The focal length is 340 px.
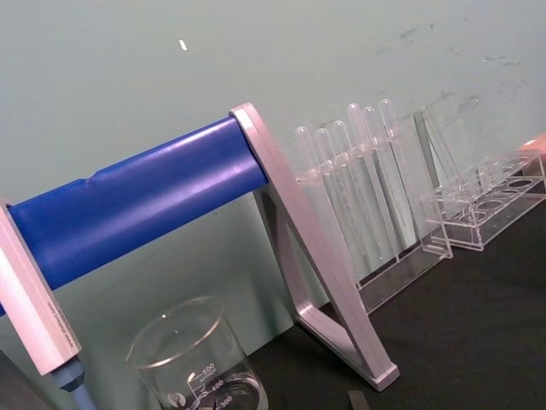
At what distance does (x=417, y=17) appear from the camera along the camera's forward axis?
0.57 m

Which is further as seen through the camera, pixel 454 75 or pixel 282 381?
pixel 454 75

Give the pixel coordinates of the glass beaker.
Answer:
(194, 363)

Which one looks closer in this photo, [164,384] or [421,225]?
[164,384]

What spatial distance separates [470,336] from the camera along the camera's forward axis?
1.210 ft

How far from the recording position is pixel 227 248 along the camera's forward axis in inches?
18.24

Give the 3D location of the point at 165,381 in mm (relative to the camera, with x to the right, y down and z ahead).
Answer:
(-102, 170, 313)

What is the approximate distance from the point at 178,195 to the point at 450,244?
0.44m

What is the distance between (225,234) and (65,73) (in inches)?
10.65

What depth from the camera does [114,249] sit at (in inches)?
10.79

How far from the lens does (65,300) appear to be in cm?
38.9

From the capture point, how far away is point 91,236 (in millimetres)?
265

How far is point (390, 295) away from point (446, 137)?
32.4 cm

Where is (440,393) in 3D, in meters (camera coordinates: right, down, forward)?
(0.162, 0.189, 0.325)

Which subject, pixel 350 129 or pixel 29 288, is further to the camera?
pixel 350 129

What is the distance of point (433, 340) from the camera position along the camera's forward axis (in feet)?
1.25

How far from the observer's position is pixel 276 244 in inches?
16.53

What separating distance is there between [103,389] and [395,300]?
1.291 ft
